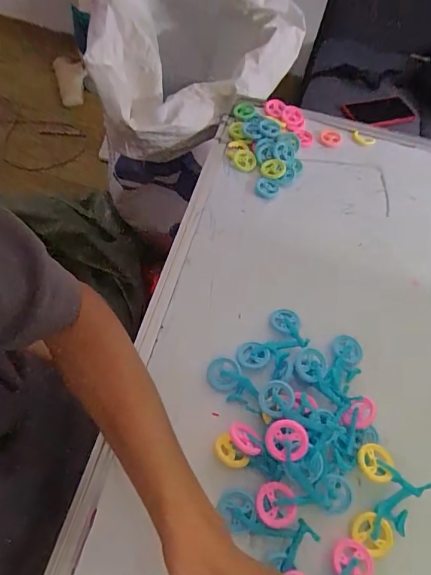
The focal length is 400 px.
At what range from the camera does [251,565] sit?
0.217 m

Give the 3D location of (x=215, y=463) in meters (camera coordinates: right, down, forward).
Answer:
(0.000, 0.140, 0.317)

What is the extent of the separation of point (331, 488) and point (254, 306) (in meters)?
0.171

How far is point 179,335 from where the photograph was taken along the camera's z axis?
1.267 feet

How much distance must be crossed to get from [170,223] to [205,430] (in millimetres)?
492

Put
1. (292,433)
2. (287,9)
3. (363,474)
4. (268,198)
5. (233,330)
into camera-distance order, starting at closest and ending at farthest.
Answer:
(292,433)
(363,474)
(233,330)
(268,198)
(287,9)

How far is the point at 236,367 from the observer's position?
35.4 cm

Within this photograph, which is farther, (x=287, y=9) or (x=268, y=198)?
(x=287, y=9)

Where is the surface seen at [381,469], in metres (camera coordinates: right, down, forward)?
(0.130, 0.143, 0.314)

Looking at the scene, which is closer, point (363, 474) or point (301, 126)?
point (363, 474)

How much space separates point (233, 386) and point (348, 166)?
328mm

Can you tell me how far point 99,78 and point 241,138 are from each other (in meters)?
0.207

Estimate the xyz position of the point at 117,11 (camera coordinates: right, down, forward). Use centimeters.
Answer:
(-13.2, -37.2, 53.7)

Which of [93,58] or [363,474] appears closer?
[363,474]

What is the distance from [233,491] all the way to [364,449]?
0.110 metres

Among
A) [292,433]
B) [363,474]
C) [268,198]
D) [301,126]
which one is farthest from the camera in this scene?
[301,126]

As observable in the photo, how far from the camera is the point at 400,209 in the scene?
1.609 ft

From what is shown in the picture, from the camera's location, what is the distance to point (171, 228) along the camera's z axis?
763 mm

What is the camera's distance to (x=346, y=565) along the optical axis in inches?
11.28

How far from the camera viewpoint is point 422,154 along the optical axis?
53.8 centimetres

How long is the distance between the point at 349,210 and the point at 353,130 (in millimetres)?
142

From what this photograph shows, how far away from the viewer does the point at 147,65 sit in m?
0.560

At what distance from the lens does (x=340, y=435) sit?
322 millimetres
